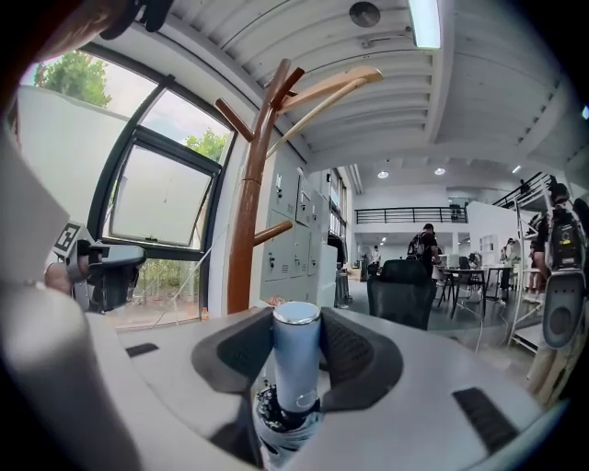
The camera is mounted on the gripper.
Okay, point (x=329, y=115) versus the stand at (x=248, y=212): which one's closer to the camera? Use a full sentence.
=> Of point (x=329, y=115) and the stand at (x=248, y=212), nearest the camera position is the stand at (x=248, y=212).
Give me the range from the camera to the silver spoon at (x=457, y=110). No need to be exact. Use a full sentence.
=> I can't find the silver spoon in this picture.
